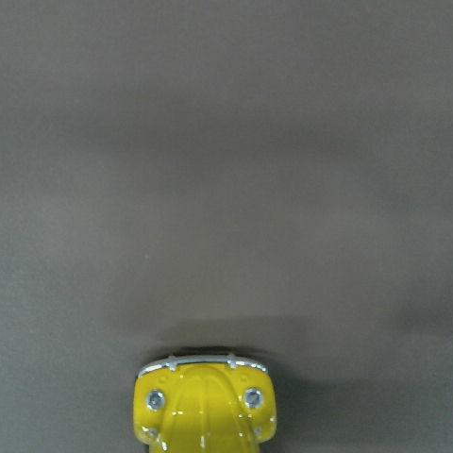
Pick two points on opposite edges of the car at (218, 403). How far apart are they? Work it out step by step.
Actual size ≈ 4.7 cm
Endpoints: (133, 403), (275, 403)
Size in pixels = 275 - 133 = 142 px
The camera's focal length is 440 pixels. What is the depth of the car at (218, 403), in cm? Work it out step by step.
Distance = focal length · actual size / size in pixels = 440 · 4.7 / 142 = 14.6 cm
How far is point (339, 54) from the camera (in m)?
0.10
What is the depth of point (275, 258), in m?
0.13
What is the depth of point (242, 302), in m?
0.14
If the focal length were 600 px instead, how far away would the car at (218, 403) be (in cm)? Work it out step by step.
Distance = focal length · actual size / size in pixels = 600 · 4.7 / 142 = 19.9 cm
